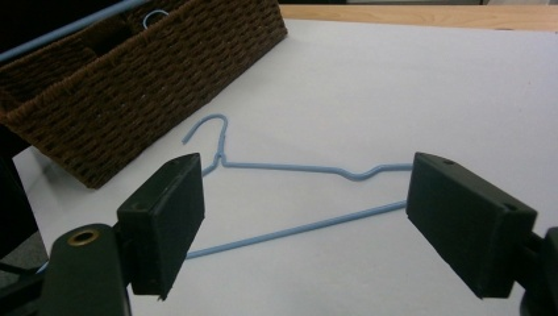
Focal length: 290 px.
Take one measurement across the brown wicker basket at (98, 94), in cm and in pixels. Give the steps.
Real size ≈ 36.8 cm
Edges: (23, 139), (282, 21)
Size in the image = √((282 − 23)² + (139 − 21)²) = 285 px
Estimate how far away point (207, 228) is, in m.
0.266
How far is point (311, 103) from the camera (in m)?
0.341
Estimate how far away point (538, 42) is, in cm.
29.2
